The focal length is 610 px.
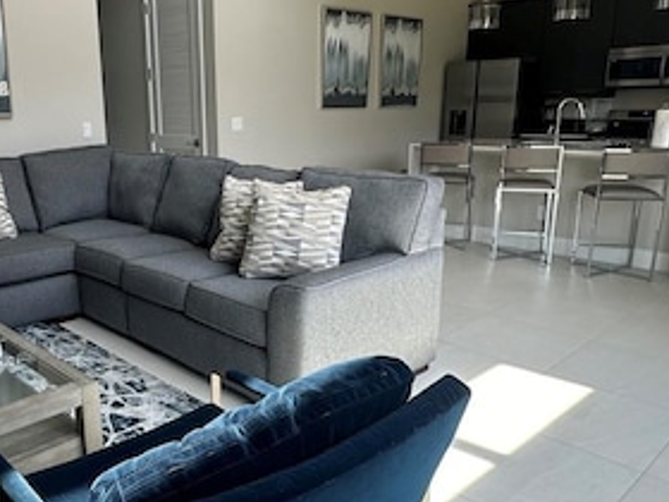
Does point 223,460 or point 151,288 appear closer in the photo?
point 223,460

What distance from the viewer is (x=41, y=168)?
3687 millimetres

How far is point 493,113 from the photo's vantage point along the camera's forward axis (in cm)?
708

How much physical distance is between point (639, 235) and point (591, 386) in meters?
2.35

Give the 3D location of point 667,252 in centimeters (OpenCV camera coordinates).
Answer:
(223, 2, 468)

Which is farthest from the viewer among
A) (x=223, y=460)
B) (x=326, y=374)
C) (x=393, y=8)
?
(x=393, y=8)

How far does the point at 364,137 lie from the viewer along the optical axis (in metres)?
6.50

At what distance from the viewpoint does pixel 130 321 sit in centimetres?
297

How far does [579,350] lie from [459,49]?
512cm

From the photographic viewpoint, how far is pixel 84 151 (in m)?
3.92

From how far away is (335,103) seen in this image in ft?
20.0

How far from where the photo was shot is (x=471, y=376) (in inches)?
114

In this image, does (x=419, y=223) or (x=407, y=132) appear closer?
(x=419, y=223)

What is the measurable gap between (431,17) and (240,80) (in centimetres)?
288

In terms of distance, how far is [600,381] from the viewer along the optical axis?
292cm

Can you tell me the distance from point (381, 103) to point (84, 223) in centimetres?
376

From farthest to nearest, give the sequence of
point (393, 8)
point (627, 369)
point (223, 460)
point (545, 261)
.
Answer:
point (393, 8), point (545, 261), point (627, 369), point (223, 460)

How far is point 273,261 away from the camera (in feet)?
8.61

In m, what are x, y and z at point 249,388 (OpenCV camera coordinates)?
(-0.20, 0.31, 1.36)

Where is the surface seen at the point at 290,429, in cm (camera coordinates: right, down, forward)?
(-7, 27, 91)

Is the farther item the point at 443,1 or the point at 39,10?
the point at 443,1

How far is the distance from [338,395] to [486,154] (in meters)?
4.63

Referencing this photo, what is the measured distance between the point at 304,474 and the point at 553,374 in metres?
2.45
